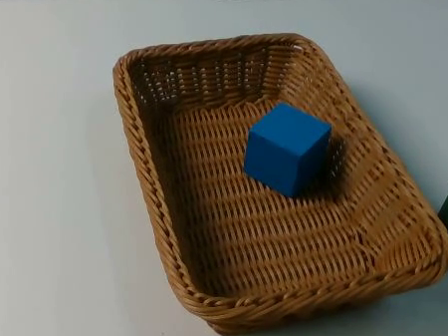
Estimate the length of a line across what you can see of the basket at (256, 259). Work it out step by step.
Actual size ≈ 19.9 cm
Edges: (147, 205), (383, 139)
Size in pixels = √((383 - 147)² + (205 - 139)²) = 245 px
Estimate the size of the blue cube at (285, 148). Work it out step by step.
Actual size ≈ 6.8 cm
Edges: (267, 185), (303, 113)
Size in pixels = √((303 - 267)² + (185 - 113)²) = 80 px
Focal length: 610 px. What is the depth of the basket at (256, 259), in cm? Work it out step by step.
Depth = focal length · actual size / size in pixels = 610 · 19.9 / 245 = 49.5 cm
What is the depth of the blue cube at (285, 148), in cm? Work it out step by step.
Depth = focal length · actual size / size in pixels = 610 · 6.8 / 80 = 51.9 cm
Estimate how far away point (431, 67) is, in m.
0.679
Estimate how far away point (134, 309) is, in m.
0.460
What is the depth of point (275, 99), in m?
0.617
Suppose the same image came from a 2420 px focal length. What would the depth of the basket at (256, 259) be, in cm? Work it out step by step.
Depth = focal length · actual size / size in pixels = 2420 · 19.9 / 245 = 196.6 cm
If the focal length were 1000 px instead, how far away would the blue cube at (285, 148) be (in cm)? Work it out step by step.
Depth = focal length · actual size / size in pixels = 1000 · 6.8 / 80 = 85.0 cm
